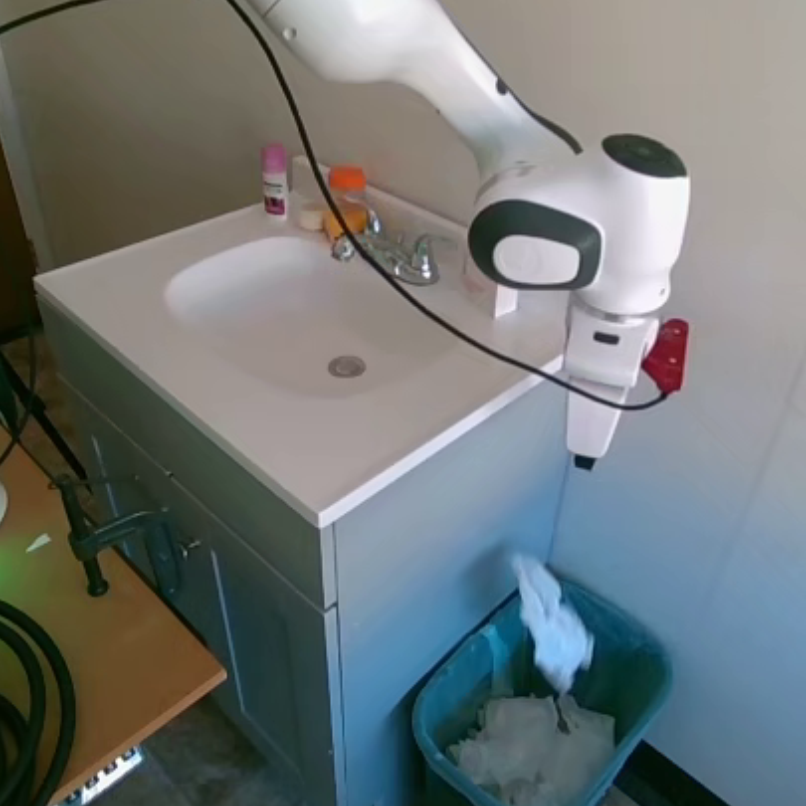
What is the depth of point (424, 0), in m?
0.545
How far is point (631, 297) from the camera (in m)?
0.646
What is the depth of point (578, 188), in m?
0.601
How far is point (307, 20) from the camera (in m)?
0.519
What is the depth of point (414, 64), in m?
0.613
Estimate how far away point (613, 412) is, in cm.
65.5
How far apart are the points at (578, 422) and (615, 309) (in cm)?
10.2
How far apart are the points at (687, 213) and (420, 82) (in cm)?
24.4
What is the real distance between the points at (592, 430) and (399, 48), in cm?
34.6
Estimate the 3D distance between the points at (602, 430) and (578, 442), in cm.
2.6
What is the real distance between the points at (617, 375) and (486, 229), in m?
0.161
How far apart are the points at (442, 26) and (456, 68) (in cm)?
5.0
